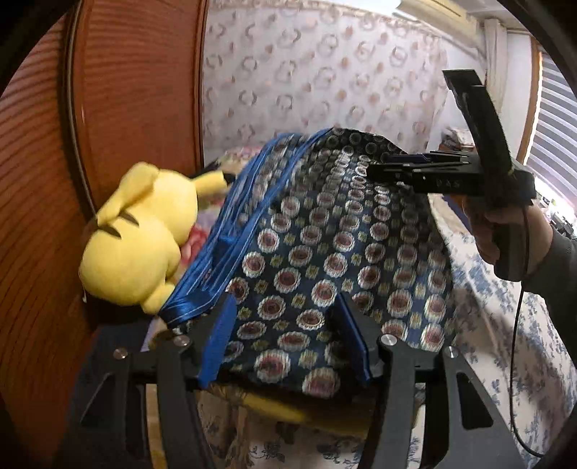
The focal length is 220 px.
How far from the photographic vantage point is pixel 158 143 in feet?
2.047

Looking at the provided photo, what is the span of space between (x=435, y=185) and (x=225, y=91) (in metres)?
1.995

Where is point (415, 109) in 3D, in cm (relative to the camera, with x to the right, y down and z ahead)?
(120.8, -120.9, 153.2)

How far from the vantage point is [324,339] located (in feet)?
0.349

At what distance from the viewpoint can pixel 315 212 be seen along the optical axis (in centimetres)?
17.8

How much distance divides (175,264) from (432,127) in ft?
7.753

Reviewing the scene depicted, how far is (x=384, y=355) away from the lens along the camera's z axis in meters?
0.068

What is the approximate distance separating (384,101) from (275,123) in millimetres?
1020

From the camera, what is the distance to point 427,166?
0.156 m

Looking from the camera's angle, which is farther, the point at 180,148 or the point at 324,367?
the point at 180,148

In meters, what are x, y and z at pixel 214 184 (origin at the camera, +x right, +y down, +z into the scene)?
(-0.205, -0.153, 0.589)

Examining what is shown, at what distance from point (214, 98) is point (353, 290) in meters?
2.054

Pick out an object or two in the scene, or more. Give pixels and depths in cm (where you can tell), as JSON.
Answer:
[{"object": "dark blue garment", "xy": [325, 245], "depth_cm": 15.5}, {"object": "blue-and-white flowered sheet", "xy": [523, 343]}, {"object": "window blind", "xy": [559, 119]}, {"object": "yellow plush toy", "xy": [141, 235], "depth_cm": 37.8}]

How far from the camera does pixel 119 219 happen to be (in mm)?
371

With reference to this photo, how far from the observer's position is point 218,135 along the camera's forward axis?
1.821m

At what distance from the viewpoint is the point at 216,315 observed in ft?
0.303

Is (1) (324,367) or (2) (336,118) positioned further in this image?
(2) (336,118)
